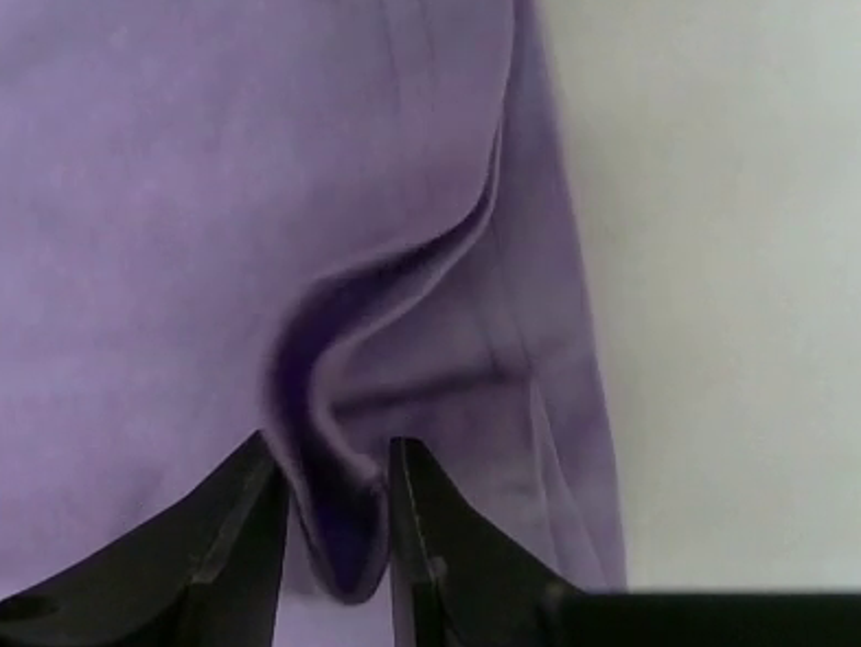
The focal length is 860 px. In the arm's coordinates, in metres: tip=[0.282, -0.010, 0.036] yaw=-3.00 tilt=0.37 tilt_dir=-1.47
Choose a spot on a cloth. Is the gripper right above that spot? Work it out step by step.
Cloth: pixel (51, 108)
Going straight down, the gripper lands at: (336, 412)
Gap right in the picture ≈ -0.048 m
Gap up in the picture ≈ 0.053 m
Picture right, in the arm's axes = (cos(yaw), sin(yaw)) = (cos(-3.00), sin(-3.00)) = (-0.990, -0.141)
Picture up, in the arm's axes = (-sin(yaw), cos(yaw)) = (0.141, -0.990)
Move = gap right · picture right + gap up · picture up = -0.048 · (-0.990, -0.141) + 0.053 · (0.141, -0.990) = (0.055, -0.046) m
New position = tip + move = (0.282, -0.010) + (0.055, -0.046) = (0.337, -0.056) m
Length of the move = √(0.055² + (-0.046)²) = 0.072 m
Lined up (within 0.02 m)? 0.072 ≥ 0.02, so no
